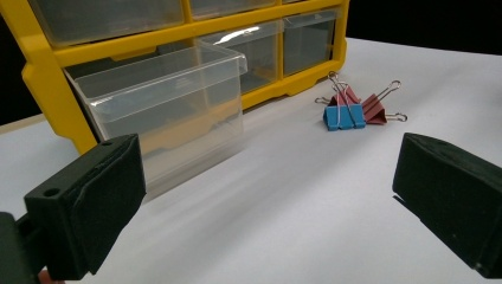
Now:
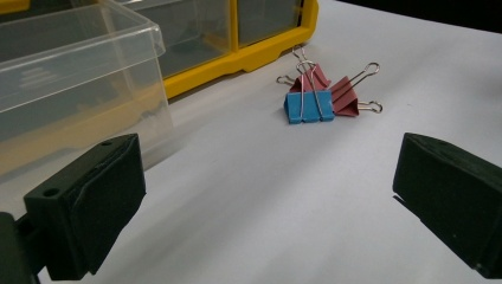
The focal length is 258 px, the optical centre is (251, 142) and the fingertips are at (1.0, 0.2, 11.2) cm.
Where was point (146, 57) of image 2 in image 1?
[230, 76]
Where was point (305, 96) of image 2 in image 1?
[341, 108]
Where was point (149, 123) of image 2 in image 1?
[223, 130]
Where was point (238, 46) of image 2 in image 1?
[283, 76]
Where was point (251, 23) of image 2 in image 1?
[291, 58]
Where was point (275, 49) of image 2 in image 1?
[312, 77]
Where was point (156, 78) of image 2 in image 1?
[234, 93]
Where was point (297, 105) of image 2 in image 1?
[335, 116]
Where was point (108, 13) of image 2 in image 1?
[199, 52]
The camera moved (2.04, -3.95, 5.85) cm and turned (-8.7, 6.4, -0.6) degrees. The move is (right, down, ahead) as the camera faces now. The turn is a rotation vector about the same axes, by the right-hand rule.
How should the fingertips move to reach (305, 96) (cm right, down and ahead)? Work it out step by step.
In image 1: (341, 108)
Lens distortion: small
Without the rotation = (341, 108) rotated by (8.7, -6.4, 0.6) degrees = (313, 70)
Parallax in y = 70 - 96 = -26 px
Pixels from centre = 70 - 142 = -72 px
Depth = (focal length · move down - pixels from centre · move ahead) / parallax = (258 · (-3.95) - (-72) · 5.85) / (-26) = (-1019.1 - (-421.2)) / (-26) = -597.9 / (-26) = 23.0 cm
Right of the camera = (x - centre x) · depth / focal length = (305 - 251) · 23.0 / 258 = 4.8 cm
Down from the camera = (y - centre y) · depth / focal length = (96 - 142) · 23.0 / 258 = -4.1 cm
From the fingertips = (right, down, depth) - fingertips = (4.8, -4.1, 23.0) - (1.0, 0.2, 11.2) = (3.8, -4.3, 11.8) cm
Is that point where the fingertips would close? no
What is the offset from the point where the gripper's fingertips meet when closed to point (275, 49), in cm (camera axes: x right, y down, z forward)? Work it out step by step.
In image 1: (312, 77)
Lens distortion: small
Without the rotation = (312, 77) rotated by (8.7, -6.4, 0.6) degrees = (285, 36)
Parallax in y = 36 - 49 = -13 px
Pixels from centre = 36 - 142 = -106 px
Depth = (focal length · move down - pixels from centre · move ahead) / parallax = (258 · (-3.95) - (-106) · 5.85) / (-13) = (-1019.1 - (-620.1)) / (-13) = -399 / (-13) = 30.7 cm
Right of the camera = (x - centre x) · depth / focal length = (275 - 251) · 30.7 / 258 = 2.9 cm
Down from the camera = (y - centre y) · depth / focal length = (49 - 142) · 30.7 / 258 = -11.1 cm
From the fingertips = (right, down, depth) - fingertips = (2.9, -11.1, 30.7) - (1.0, 0.2, 11.2) = (1.9, -11.3, 19.5) cm
Is that point where the fingertips would close? no
